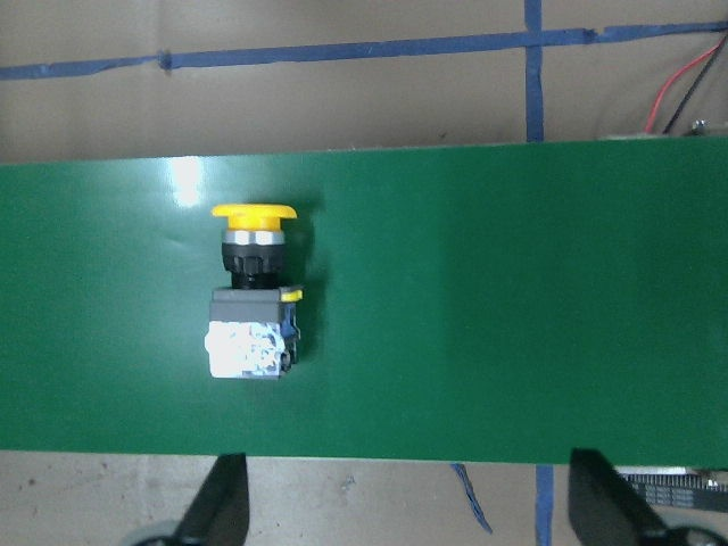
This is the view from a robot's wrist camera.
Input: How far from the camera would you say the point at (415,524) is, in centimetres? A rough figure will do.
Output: Roughly 32 cm.
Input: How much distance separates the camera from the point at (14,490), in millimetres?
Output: Roughly 351 mm.
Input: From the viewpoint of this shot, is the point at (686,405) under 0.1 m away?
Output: No.
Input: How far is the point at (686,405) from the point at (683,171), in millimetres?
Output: Roughly 109 mm.
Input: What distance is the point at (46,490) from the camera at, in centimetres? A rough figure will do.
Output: Roughly 35 cm.
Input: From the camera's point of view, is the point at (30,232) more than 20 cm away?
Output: Yes.
